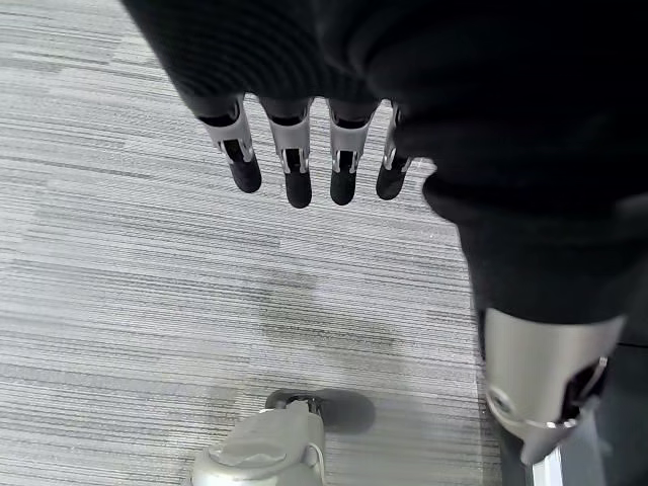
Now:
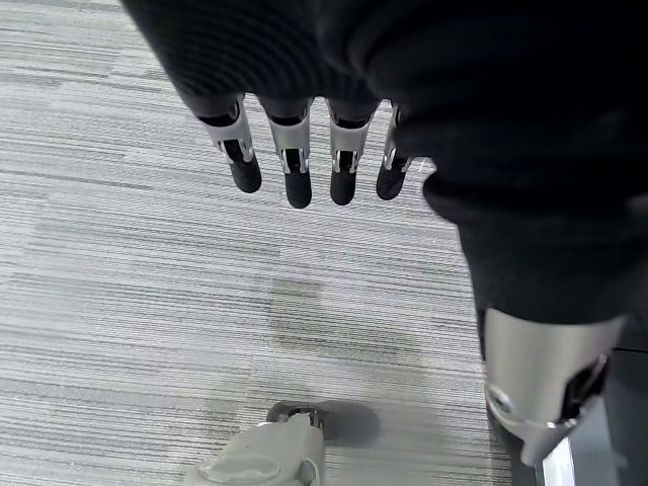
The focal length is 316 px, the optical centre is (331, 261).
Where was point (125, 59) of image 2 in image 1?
[126, 46]
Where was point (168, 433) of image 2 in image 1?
[168, 419]
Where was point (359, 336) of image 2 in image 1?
[357, 327]
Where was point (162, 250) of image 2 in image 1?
[162, 239]
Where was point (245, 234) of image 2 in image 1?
[245, 225]
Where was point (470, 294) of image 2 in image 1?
[465, 288]
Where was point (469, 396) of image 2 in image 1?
[461, 386]
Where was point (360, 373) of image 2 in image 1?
[357, 362]
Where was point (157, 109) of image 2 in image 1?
[158, 98]
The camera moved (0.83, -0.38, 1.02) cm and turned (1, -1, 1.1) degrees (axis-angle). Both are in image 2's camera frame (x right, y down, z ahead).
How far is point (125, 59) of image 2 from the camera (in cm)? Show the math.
In image 1: (126, 46)
Lens distortion: small
Without the rotation = (126, 46) rotated by (-1, 1, -1.1) degrees = (132, 60)
Parallax in x = 132 - 125 = 7 px, too small to triangulate
Depth by eye ≈ 71.1 cm
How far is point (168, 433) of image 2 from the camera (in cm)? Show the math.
In image 1: (168, 419)
Lens distortion: small
Without the rotation = (168, 419) rotated by (-1, 1, -1.1) degrees = (177, 428)
Parallax in x = 177 - 168 = 9 px, too small to triangulate
Depth by eye ≈ 47.0 cm
